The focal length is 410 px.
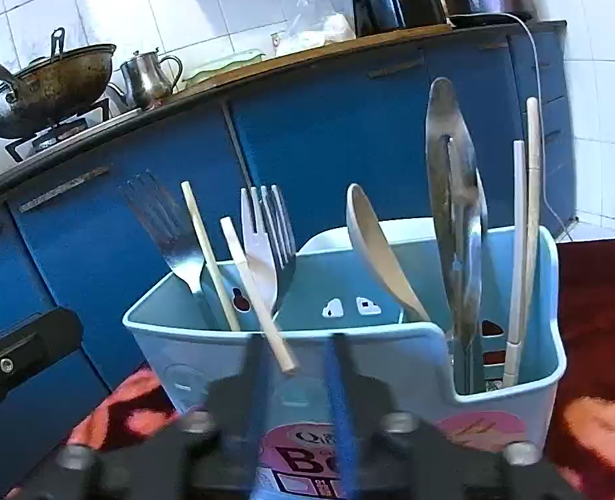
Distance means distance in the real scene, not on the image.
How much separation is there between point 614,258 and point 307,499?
0.351 meters

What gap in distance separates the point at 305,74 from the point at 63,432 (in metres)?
0.794

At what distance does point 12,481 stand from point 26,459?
3.25 inches

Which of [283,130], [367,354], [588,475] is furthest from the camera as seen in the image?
[283,130]

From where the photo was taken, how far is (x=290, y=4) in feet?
3.690

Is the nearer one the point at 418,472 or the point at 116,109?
the point at 418,472

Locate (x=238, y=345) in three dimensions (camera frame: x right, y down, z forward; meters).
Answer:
(-0.026, 0.036, 0.149)

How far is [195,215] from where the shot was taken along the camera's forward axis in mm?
213

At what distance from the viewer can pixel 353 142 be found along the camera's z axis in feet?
2.501

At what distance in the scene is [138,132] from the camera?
22.09 inches

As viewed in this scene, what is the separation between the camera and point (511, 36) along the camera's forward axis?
943mm

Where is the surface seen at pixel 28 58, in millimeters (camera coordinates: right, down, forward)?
(-735, -506, 798)

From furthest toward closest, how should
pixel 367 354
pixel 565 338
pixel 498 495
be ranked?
pixel 565 338, pixel 367 354, pixel 498 495

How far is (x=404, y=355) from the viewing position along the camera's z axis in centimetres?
12.7

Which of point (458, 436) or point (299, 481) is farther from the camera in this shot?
point (299, 481)

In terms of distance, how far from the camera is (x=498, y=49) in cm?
92.4

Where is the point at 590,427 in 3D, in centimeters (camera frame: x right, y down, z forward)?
(17.5, 11.0, 18.8)

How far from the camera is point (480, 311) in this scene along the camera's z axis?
181 mm

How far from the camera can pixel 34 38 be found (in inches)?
31.05

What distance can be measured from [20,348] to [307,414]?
112mm

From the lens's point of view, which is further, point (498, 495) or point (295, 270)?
point (295, 270)

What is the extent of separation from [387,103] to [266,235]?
0.682m

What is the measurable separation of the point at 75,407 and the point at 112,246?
1.019 ft
